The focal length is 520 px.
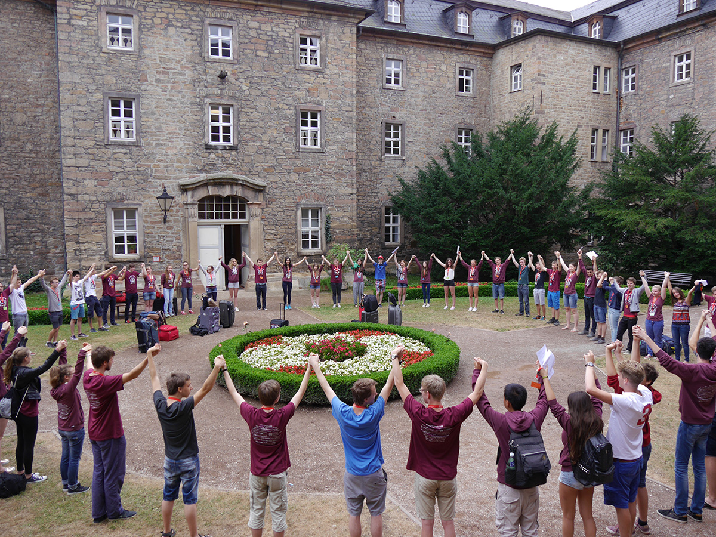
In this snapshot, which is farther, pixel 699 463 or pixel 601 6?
pixel 601 6

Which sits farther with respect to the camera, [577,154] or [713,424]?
[577,154]

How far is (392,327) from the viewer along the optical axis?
499 inches

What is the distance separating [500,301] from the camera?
16.4 metres

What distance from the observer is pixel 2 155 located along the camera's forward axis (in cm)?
2011

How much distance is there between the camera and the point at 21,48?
65.3ft

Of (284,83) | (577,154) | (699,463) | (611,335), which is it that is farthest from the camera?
(577,154)

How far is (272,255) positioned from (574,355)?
11.1 meters

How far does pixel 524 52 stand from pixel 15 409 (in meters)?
24.7

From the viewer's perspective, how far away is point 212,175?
64.8 feet

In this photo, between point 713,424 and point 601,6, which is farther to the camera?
point 601,6

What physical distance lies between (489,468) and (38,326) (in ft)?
45.2

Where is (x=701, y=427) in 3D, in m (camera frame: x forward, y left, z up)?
(5.29, -3.50, -1.62)

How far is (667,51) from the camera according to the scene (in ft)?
77.2

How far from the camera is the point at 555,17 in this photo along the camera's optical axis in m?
28.4

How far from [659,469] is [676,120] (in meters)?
21.7

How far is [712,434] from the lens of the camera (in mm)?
5449

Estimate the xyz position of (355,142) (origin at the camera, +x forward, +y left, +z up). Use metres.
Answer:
(22.03, 0.11, 5.33)

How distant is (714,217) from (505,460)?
19983 millimetres

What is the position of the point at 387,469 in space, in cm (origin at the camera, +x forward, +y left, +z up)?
(640, -36, -248)

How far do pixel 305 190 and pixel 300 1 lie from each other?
24.0ft

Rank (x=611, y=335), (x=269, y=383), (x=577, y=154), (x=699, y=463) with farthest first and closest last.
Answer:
(x=577, y=154), (x=611, y=335), (x=699, y=463), (x=269, y=383)

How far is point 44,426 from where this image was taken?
796cm
